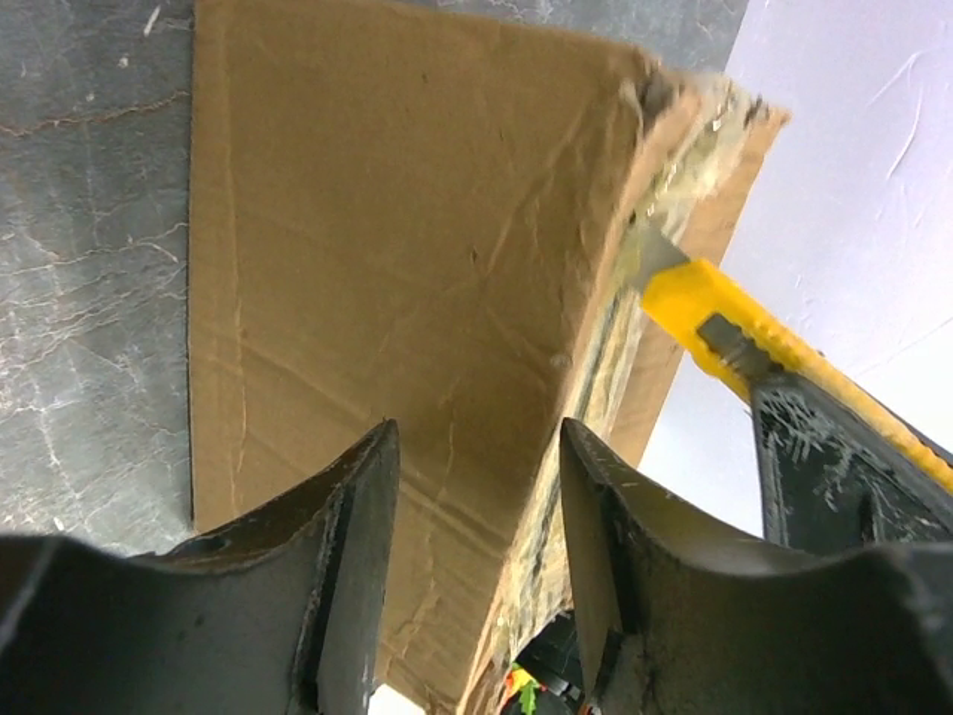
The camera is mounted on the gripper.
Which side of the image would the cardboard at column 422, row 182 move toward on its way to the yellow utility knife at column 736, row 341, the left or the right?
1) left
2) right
2)

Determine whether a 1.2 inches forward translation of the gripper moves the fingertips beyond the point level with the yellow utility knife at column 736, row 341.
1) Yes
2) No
1)

